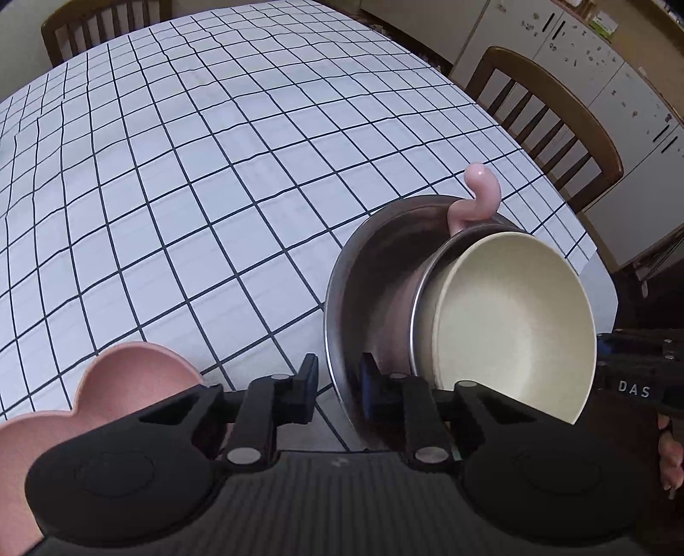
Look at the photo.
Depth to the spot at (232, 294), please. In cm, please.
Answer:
The depth is 20.7 centimetres.
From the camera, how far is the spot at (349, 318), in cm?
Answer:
15.5 centimetres from the camera.
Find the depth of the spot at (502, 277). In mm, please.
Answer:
160 millimetres or so.
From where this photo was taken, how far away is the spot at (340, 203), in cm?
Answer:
That's 25.5 centimetres.
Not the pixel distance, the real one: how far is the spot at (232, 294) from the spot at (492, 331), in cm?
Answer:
16.6 centimetres
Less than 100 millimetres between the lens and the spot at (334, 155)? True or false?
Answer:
false
